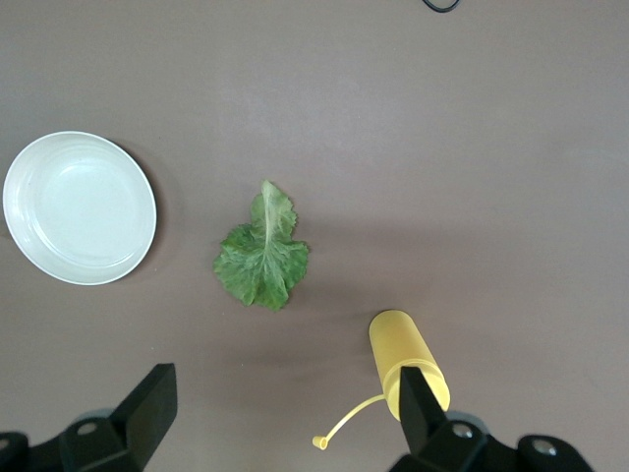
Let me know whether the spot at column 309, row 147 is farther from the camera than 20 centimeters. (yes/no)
yes
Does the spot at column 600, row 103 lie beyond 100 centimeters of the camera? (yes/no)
no
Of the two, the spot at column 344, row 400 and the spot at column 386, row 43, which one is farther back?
The farther one is the spot at column 344, row 400.
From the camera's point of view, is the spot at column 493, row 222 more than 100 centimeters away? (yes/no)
no
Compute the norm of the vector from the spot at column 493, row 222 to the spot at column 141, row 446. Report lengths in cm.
I get 48.9 centimeters.
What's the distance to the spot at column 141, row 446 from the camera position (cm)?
About 11.9 centimeters from the camera.
